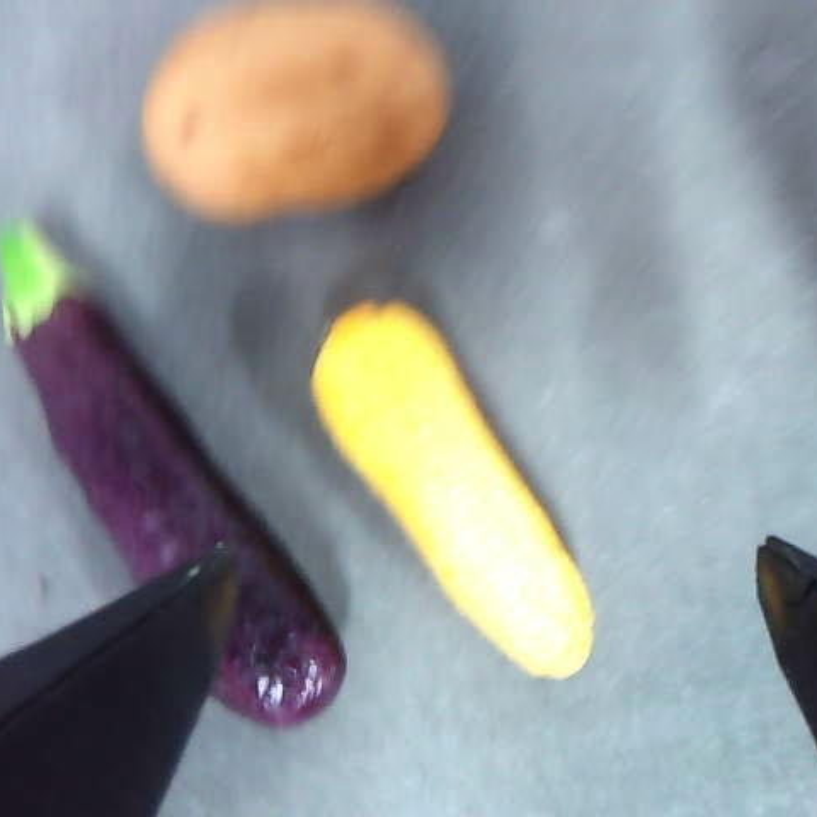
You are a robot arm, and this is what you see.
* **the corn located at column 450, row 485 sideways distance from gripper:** 1.5 cm left.
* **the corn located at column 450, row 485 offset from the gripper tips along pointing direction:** 9.6 cm.
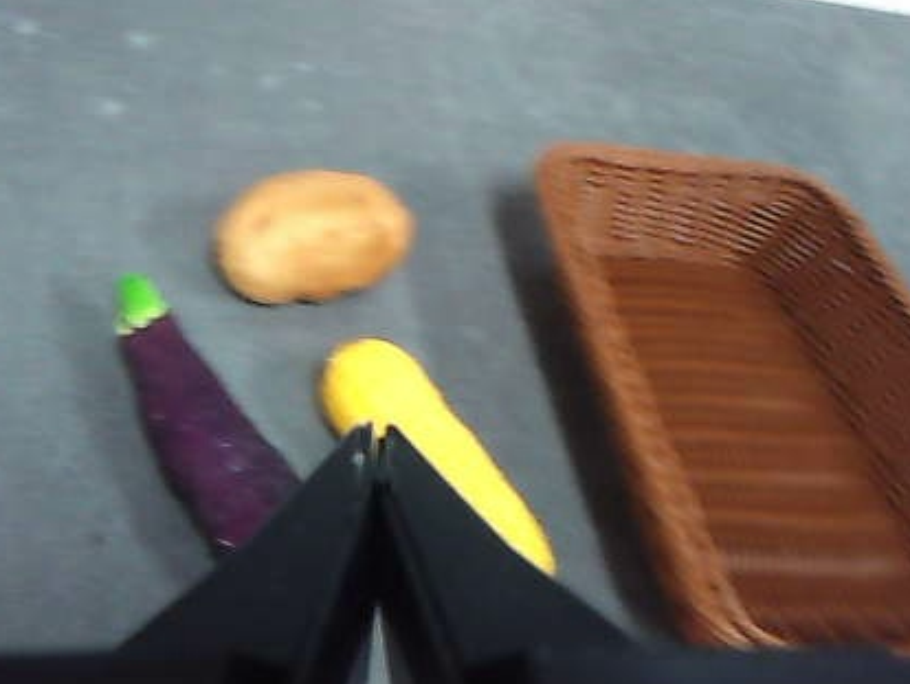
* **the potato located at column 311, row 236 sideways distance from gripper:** 2.9 cm left.
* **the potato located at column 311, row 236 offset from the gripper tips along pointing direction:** 31.0 cm.
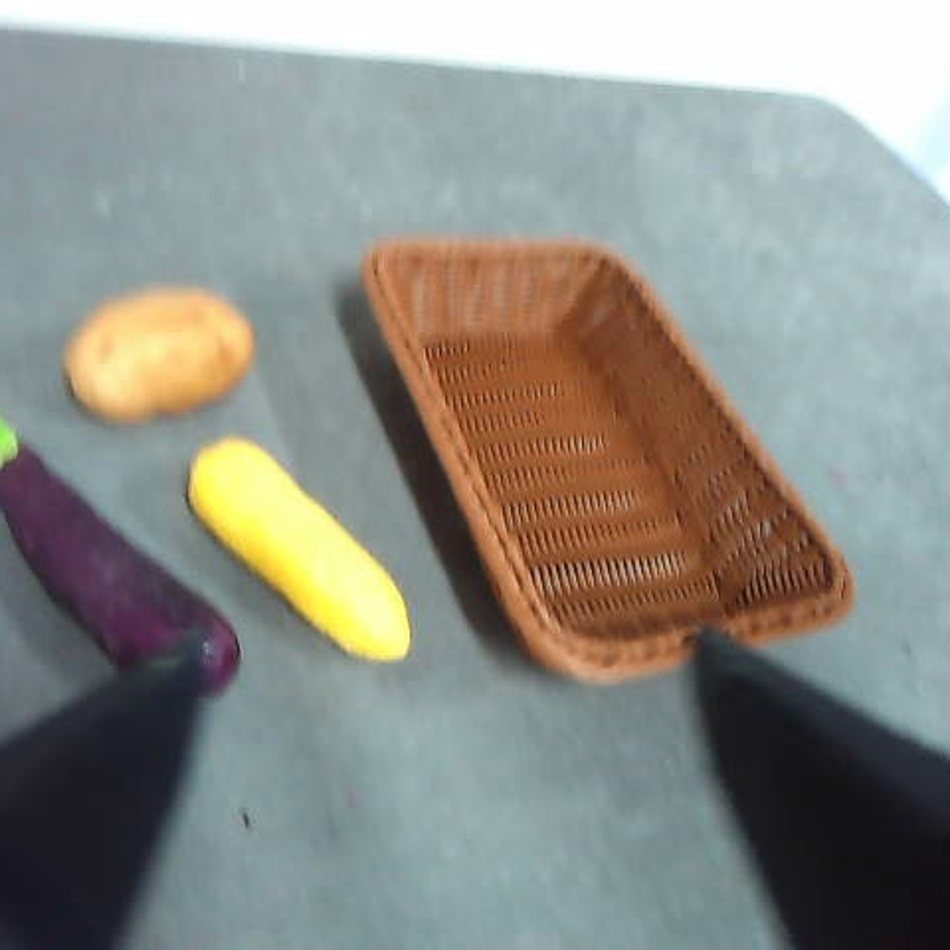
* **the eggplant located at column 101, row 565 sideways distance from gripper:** 14.3 cm left.
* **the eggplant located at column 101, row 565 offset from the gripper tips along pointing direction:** 21.9 cm.
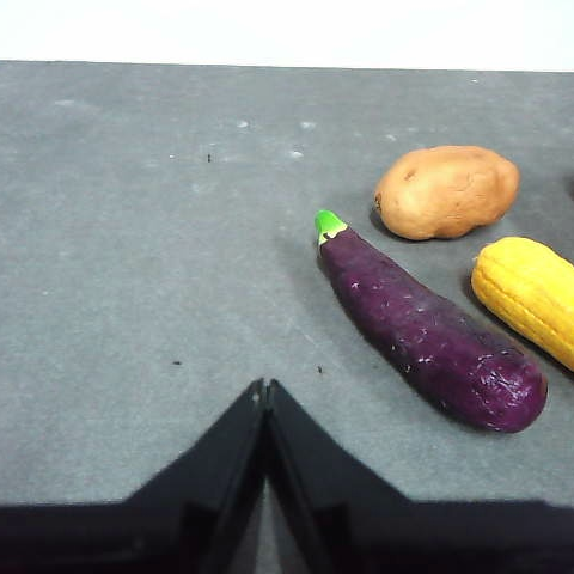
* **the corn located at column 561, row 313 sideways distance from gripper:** 14.5 cm right.
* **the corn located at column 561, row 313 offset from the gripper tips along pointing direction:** 13.0 cm.
